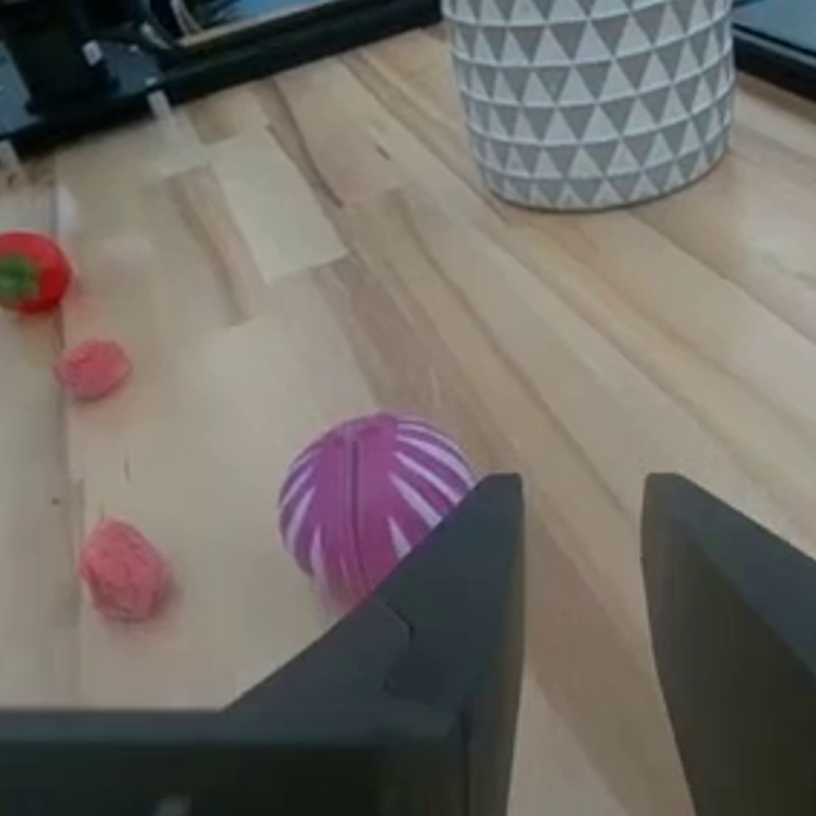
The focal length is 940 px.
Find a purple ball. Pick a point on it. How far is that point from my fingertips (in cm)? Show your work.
Where the fingertips would meet: at (596, 502), depth: about 10.9 cm
Purple ball: at (376, 482), depth: about 25.2 cm
Forward = object depth - fingertip depth = 25.2 - 10.9 = 14.3 cm
Right of the fingertips: about -4.5 cm
Down from the fingertips: about 1.9 cm
Distance = sqrt(forward^2 + right^2 + down^2) = sqrt(14.3^2 + (-4.5)^2 + 1.9^2) = 15.1 cm
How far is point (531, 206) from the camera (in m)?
0.442
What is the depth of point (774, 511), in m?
0.269
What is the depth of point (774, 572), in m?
0.078
